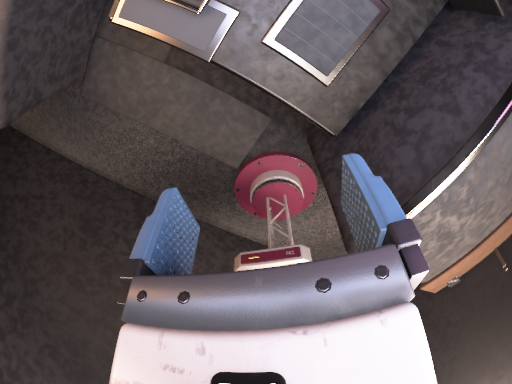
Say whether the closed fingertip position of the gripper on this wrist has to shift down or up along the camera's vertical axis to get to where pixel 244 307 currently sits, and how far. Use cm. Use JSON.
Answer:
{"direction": "down", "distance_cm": 3.0}

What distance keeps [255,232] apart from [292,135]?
35.69 inches

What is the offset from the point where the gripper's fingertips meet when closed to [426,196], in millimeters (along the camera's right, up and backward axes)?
(403, -8, -295)

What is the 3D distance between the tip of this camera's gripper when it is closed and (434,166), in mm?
569

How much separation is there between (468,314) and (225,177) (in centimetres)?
191.7

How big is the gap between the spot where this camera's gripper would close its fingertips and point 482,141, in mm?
555

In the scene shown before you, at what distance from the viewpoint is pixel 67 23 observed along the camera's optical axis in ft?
1.697

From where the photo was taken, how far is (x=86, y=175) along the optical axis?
1.340 metres

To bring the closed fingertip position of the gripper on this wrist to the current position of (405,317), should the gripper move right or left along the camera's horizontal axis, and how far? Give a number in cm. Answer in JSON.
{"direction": "right", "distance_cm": 3.5}

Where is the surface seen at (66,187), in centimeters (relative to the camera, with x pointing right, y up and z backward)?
(-132.7, 3.2, -117.6)

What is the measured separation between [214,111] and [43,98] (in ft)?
3.043

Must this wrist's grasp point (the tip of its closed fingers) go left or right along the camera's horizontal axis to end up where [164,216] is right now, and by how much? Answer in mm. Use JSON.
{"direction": "left", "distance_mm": 51}

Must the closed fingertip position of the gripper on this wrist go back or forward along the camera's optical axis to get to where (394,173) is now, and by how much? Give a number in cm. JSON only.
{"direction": "forward", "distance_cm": 44.6}

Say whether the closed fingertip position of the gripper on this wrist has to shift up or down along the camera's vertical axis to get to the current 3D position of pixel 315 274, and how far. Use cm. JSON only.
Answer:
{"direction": "down", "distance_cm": 2.2}

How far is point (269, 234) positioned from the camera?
1153 mm

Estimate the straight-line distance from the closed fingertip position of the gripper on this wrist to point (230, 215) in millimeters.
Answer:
1601

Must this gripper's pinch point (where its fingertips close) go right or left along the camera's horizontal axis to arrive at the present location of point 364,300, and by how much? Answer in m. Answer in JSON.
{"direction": "right", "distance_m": 0.025}

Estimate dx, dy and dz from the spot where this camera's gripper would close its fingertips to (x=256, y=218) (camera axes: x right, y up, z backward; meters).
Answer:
(0.000, -0.203, -1.600)

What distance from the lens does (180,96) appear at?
108.6 centimetres

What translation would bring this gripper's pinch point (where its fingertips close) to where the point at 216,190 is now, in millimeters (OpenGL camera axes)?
(-279, 13, -1414)
